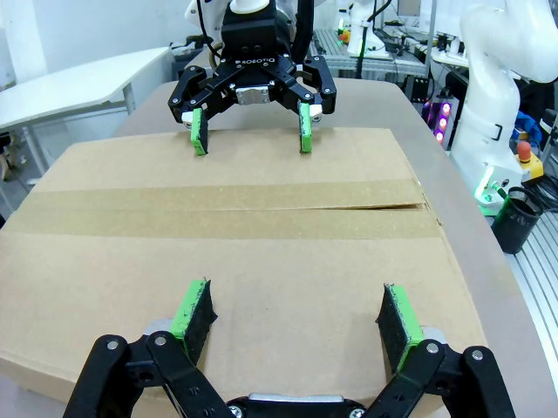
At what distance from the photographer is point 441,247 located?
0.17 meters

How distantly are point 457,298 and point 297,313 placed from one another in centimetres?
8.5

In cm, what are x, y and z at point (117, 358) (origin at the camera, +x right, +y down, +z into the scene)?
(-5.0, 4.5, 8.2)

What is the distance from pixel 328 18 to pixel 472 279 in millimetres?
2628

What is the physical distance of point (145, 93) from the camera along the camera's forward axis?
2229 millimetres

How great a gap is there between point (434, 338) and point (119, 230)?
0.19 metres

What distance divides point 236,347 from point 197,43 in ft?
9.33

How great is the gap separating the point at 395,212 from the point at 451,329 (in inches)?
3.39

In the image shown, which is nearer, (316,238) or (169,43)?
(316,238)

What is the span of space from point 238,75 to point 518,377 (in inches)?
15.41

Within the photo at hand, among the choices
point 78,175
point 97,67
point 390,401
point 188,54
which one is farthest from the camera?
point 188,54

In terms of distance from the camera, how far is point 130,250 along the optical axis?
174mm

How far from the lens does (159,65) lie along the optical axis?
2.35m

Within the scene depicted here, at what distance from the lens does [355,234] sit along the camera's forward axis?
0.18 metres

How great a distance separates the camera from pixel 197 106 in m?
0.27

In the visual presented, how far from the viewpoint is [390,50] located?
4.930 ft

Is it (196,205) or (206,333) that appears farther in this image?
(196,205)

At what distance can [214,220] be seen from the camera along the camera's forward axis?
19.3cm

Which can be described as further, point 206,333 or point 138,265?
point 138,265

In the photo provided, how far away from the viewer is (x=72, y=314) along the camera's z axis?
0.14 metres

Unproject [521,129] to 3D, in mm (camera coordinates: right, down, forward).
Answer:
(1486, -517, 1481)

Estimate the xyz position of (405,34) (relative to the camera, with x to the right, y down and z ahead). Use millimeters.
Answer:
(843, -1196, 1755)

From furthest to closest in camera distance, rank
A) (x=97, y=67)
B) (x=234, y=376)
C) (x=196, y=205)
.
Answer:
1. (x=97, y=67)
2. (x=196, y=205)
3. (x=234, y=376)
